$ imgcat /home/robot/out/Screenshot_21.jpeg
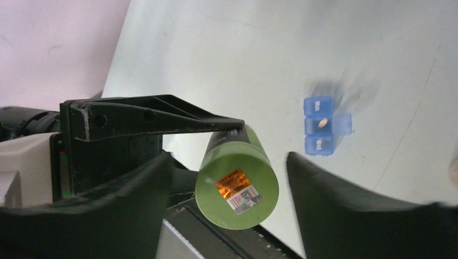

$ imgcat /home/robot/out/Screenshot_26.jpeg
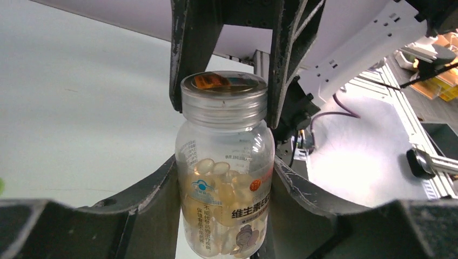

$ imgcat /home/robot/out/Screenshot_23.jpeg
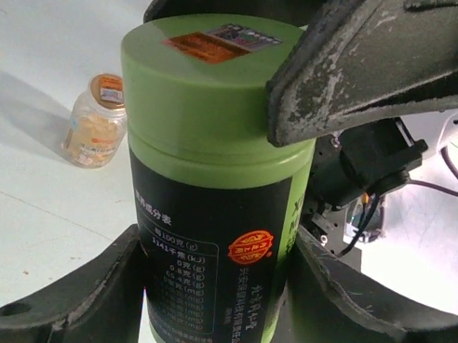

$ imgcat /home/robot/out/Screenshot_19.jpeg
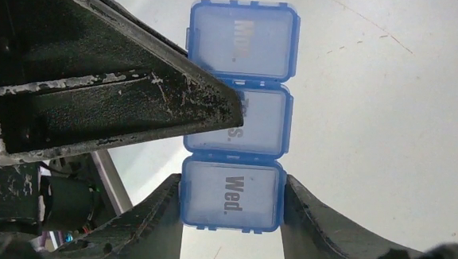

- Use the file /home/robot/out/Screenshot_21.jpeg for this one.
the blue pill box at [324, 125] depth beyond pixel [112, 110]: 20 centimetres
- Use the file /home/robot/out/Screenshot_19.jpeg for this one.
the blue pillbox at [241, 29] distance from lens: 12 centimetres
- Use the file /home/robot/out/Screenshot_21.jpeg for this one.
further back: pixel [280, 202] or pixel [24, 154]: pixel [280, 202]
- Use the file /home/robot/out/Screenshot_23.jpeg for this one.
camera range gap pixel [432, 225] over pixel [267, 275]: 52 centimetres
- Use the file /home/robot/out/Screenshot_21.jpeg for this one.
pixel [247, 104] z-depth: 42 centimetres
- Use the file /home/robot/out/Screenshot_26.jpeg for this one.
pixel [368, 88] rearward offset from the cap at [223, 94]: 71 centimetres
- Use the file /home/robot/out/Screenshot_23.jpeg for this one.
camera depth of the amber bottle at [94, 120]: 34 centimetres
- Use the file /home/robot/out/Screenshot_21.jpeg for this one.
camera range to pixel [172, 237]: 51 centimetres
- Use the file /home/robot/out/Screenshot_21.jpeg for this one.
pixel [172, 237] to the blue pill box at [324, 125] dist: 40 centimetres
